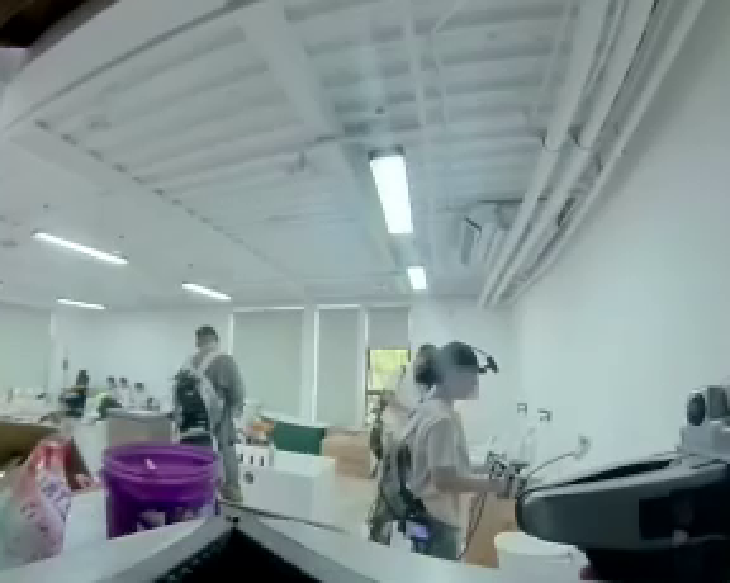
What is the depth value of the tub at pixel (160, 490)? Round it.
14 in

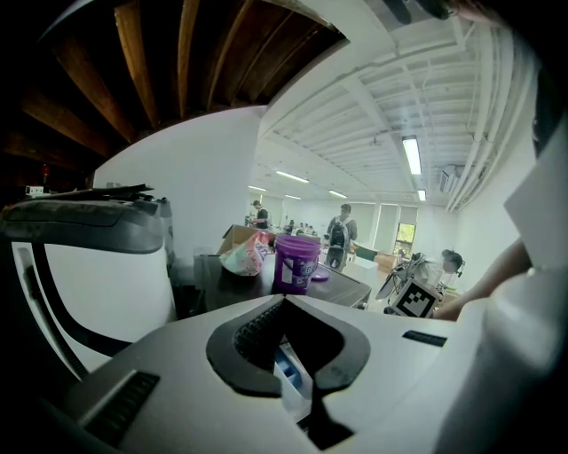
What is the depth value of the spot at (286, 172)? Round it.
157 in

